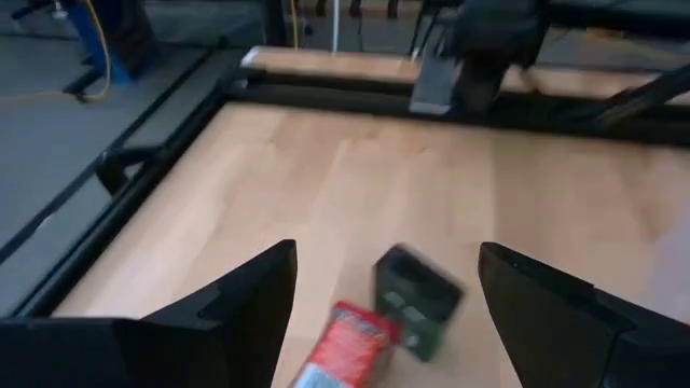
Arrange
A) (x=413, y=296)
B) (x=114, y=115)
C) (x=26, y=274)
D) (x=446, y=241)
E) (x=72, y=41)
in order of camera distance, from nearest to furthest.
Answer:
(x=413, y=296) → (x=446, y=241) → (x=26, y=274) → (x=114, y=115) → (x=72, y=41)

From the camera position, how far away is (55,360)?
3.7cm

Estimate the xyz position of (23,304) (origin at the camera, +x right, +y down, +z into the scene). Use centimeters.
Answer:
(-28.1, 9.2, 29.9)

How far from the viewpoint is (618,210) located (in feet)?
1.176

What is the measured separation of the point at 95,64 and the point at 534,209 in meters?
2.769

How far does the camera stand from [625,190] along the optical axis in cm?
37.7

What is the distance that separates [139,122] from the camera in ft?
6.470

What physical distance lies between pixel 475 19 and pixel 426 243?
24.6 cm

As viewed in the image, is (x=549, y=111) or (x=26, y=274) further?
(x=26, y=274)

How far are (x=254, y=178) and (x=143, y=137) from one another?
5.947 feet

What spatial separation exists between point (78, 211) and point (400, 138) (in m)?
1.690

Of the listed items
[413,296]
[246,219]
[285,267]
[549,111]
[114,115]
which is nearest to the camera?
[285,267]

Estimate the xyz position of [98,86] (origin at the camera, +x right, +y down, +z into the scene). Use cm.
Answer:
(-164.1, -73.0, 227.0)

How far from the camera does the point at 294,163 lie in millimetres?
430

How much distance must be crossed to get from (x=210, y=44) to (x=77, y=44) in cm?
107.3

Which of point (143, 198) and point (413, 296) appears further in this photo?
point (143, 198)

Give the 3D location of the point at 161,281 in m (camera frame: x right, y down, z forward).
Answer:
(-0.176, 0.079, 0.326)

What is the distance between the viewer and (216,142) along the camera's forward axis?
463mm

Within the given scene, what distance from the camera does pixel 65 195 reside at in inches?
63.14

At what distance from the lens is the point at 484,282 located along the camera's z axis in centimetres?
10.1

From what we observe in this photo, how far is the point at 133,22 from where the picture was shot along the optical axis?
90.71 inches

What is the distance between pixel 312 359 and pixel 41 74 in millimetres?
3192

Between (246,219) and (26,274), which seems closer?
(246,219)
